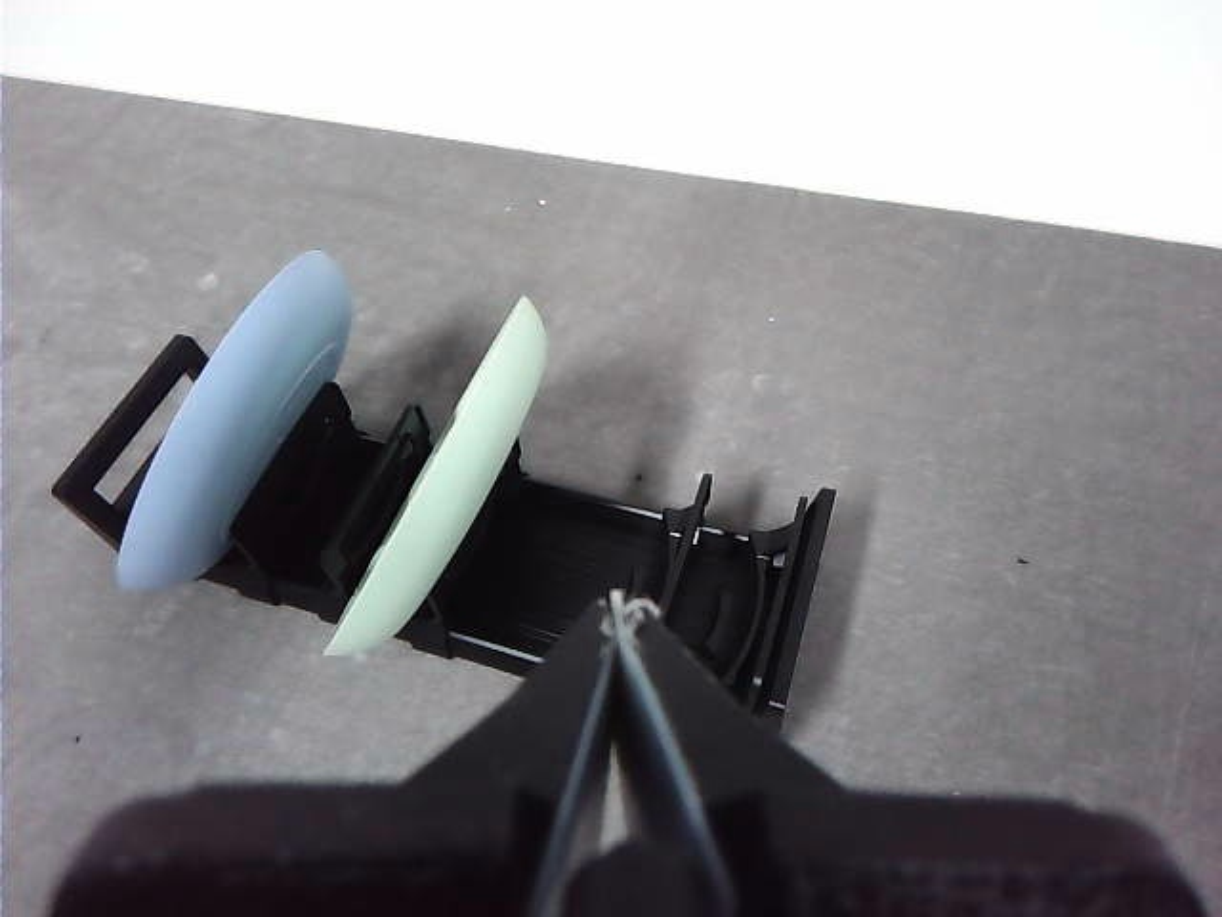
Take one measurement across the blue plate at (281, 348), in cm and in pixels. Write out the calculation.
True size ≈ 17.8 cm
Opposite edges: (137, 587), (334, 264)
Size in the image = sqrt((334 - 137)^2 + (587 - 264)^2) = 378 px
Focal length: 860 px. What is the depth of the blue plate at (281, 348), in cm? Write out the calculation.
Distance from the camera = focal length * true size / size in the image = 860 * 17.8 / 378 = 40.5 cm
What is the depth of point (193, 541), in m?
0.394
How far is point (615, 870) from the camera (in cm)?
10.7
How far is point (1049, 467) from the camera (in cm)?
51.2
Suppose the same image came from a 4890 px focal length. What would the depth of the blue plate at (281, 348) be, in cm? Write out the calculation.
Distance from the camera = focal length * true size / size in the image = 4890 * 17.8 / 378 = 230.3 cm
